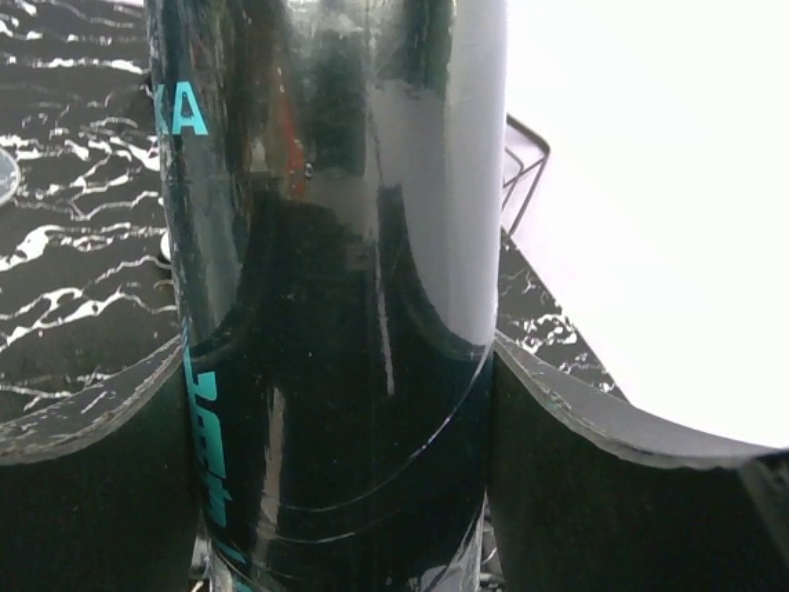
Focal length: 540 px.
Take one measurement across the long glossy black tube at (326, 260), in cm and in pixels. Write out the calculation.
Real size ≈ 5.9 cm
Opposite edges: (174, 260), (497, 260)
Size in the image = 497 − 174 = 323 px
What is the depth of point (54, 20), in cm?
52.0
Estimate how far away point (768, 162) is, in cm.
47.8
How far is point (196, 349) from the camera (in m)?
0.10
